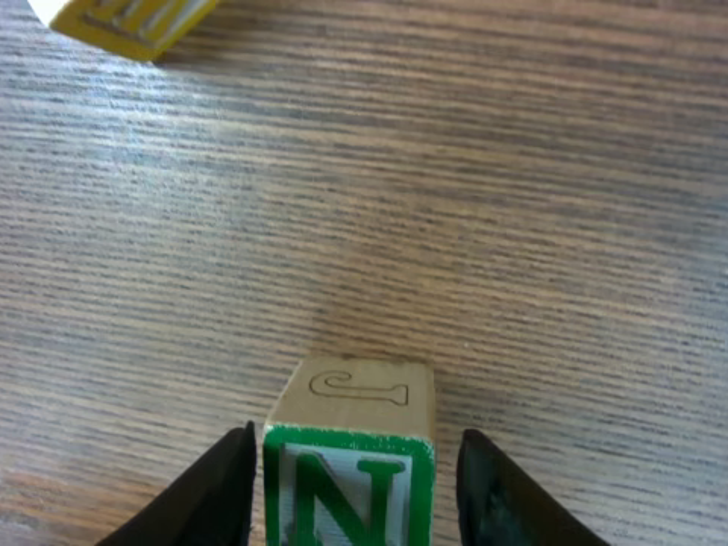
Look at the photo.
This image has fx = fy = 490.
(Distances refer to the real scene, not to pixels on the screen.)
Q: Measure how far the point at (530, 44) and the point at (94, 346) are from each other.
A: 11.9 centimetres
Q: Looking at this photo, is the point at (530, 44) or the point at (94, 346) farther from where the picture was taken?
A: the point at (94, 346)
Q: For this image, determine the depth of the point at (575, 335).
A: 10.5 centimetres
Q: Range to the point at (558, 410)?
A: 11.0 centimetres
